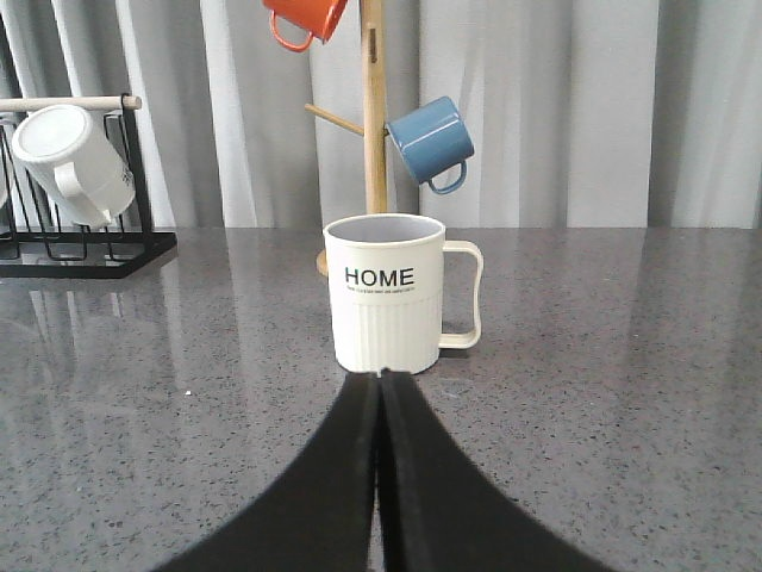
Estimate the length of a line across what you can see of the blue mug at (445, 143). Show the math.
Actual span: about 6.5 cm
Endpoints: (406, 164), (467, 133)
Span in pixels = sqrt((467 - 406)^2 + (164 - 133)^2) = 68 px
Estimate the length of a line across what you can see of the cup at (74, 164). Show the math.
Actual span: about 7.5 cm
Endpoints: (44, 190), (106, 138)
Span in pixels = sqrt((106 - 44)^2 + (190 - 138)^2) = 81 px
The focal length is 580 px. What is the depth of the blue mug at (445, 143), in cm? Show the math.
Distance = focal length * actual span / span in pixels = 580 * 6.5 / 68 = 55.4 cm
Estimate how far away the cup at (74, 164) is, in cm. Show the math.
Distance = focal length * actual span / span in pixels = 580 * 7.5 / 81 = 53.7 cm
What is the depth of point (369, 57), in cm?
54.6
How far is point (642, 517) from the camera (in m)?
0.266
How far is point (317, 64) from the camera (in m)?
0.719
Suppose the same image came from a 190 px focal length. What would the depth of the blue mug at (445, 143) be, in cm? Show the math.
Distance = focal length * actual span / span in pixels = 190 * 6.5 / 68 = 18.2 cm
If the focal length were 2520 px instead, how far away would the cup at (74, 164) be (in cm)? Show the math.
Distance = focal length * actual span / span in pixels = 2520 * 7.5 / 81 = 233.3 cm
